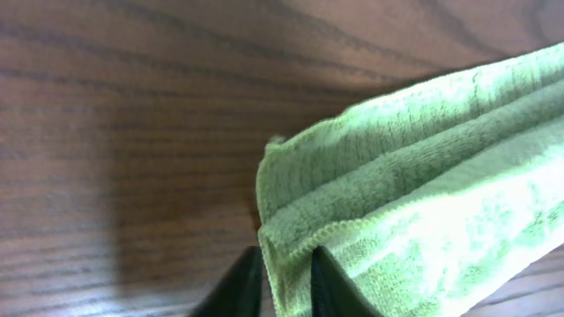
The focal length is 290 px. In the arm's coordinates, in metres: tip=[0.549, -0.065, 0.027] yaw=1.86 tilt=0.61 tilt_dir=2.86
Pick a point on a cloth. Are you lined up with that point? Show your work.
Cloth: pixel (416, 184)
Going straight down, the gripper lands at: (266, 248)
Gap right in the picture ≈ 0.083 m
Gap up in the picture ≈ 0.024 m
Picture right, in the arm's axes = (cos(yaw), sin(yaw)) = (cos(1.86), sin(1.86)) = (-0.285, 0.958)
Picture up, in the arm's axes = (-sin(yaw), cos(yaw)) = (-0.958, -0.285)
Move = gap right × picture right + gap up × picture up = 0.083 × (-0.285, 0.958) + 0.024 × (-0.958, -0.285) = (-0.047, 0.073) m
New position = tip + move = (0.549, -0.065) + (-0.047, 0.073) = (0.502, 0.008) m
Length of the move = √((-0.047)² + 0.073²) = 0.087 m
Lined up (within 0.02 m)? 0.087 ≥ 0.02, so no
